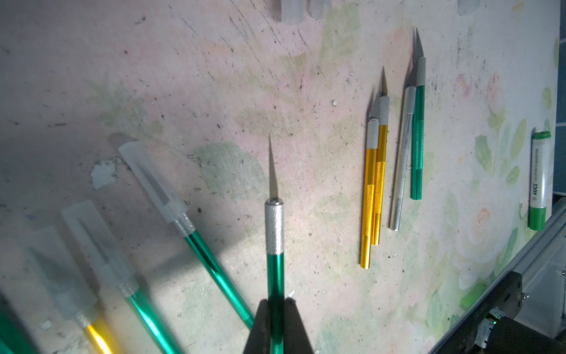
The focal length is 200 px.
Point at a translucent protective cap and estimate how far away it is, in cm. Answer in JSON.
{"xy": [83, 219], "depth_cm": 9.2}
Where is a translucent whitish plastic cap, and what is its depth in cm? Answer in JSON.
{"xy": [164, 196], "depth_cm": 10.3}
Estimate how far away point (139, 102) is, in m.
0.096
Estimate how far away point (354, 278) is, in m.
0.171
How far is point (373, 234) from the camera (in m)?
0.166
